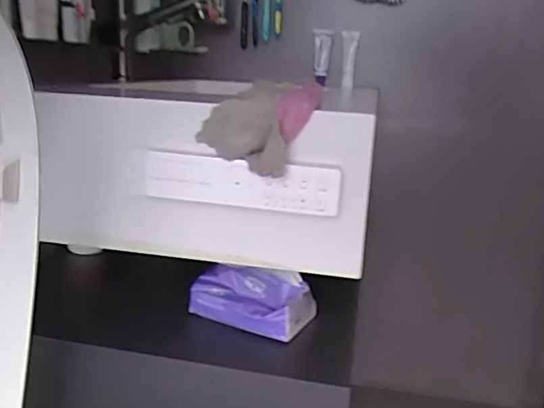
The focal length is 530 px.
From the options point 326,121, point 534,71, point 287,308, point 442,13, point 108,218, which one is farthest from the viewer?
point 534,71

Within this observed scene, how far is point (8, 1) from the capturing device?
0.670 m

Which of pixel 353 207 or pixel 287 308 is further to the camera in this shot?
pixel 287 308

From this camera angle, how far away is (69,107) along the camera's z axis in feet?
1.919

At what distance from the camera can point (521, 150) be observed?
5.053ft

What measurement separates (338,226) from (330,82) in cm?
89.9

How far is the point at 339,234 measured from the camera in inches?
22.21

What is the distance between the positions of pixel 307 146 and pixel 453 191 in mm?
1106

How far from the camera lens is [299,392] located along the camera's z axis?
2.530ft

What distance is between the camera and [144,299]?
31.04 inches

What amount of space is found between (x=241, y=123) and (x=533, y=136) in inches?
49.86

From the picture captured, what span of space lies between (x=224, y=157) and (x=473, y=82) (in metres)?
1.041

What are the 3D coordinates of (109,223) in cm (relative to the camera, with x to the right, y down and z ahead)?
(-18.5, 2.2, 61.0)

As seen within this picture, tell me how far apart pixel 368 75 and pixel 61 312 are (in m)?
0.935

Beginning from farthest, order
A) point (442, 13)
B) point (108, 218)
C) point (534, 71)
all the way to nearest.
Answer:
point (534, 71)
point (442, 13)
point (108, 218)

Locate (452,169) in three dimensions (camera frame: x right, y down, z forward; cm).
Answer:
(50.8, -9.8, 150.1)

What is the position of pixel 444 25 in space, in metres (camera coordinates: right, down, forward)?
(0.417, -0.431, 1.286)

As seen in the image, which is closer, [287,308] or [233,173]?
[233,173]

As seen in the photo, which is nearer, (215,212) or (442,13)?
(215,212)

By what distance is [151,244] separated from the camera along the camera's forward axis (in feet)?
2.027

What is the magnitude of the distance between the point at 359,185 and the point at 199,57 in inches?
33.24

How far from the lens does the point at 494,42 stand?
4.468ft

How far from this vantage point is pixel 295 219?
22.05 inches
